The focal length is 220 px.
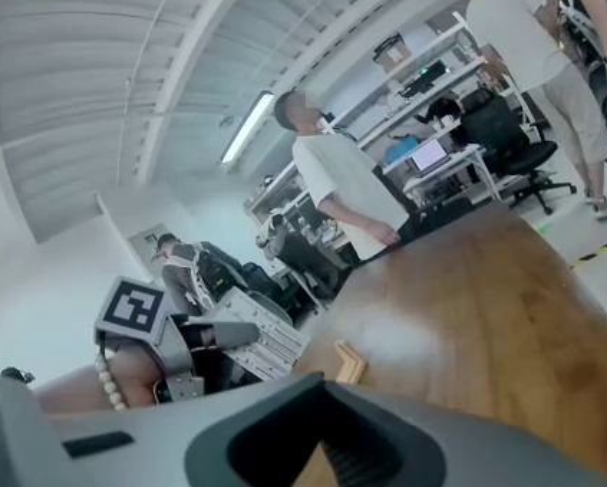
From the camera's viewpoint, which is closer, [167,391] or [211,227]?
[167,391]

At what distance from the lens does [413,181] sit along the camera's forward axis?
204.1cm

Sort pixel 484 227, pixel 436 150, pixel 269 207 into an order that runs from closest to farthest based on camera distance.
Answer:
pixel 484 227 → pixel 436 150 → pixel 269 207

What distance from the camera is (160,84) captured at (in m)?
1.69

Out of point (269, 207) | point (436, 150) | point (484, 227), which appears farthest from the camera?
point (269, 207)

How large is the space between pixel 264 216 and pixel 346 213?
310.0 centimetres

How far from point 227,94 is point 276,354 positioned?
123.66 inches

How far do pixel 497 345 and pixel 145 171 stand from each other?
3258mm

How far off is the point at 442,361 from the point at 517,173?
77.40 inches

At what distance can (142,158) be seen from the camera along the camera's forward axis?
2314 mm

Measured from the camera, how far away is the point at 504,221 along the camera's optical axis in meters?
0.41

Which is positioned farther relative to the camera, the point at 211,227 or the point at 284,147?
the point at 284,147

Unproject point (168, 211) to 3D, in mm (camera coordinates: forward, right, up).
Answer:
(2683, -1791, 436)

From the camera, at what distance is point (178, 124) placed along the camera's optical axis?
2.36 m

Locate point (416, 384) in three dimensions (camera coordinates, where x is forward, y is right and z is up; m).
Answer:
(0.249, 0.161, -0.202)

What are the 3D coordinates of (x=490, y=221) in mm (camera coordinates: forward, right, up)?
(460, 492, 67)

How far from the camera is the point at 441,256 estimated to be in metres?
0.51

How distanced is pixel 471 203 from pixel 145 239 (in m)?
3.34

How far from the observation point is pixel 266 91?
2.24 meters

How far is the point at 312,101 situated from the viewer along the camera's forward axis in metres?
1.14

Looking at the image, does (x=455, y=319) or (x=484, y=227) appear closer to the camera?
(x=455, y=319)

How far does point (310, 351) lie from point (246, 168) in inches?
166.30

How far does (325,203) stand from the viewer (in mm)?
958
